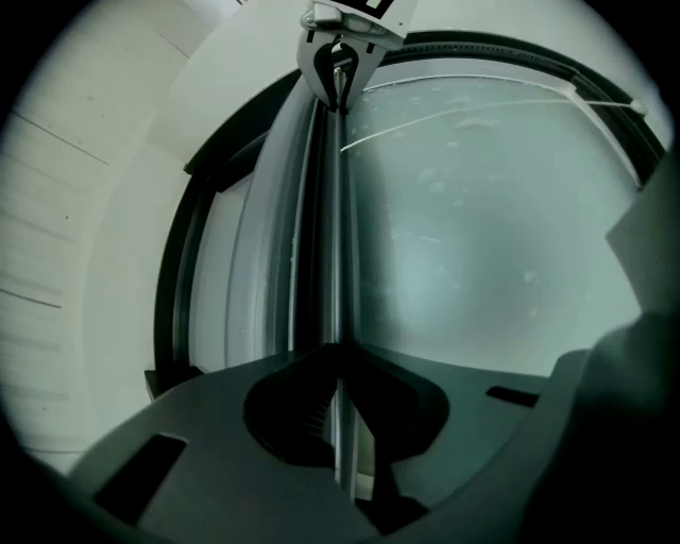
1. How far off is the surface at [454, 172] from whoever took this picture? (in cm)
15.6cm
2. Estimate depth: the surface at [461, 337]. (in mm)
126mm
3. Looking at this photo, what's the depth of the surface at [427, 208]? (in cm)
16.4cm
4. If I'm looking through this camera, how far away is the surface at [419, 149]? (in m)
0.181m
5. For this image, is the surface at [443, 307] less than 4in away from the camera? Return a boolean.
False
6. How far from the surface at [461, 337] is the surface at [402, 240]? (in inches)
4.6in
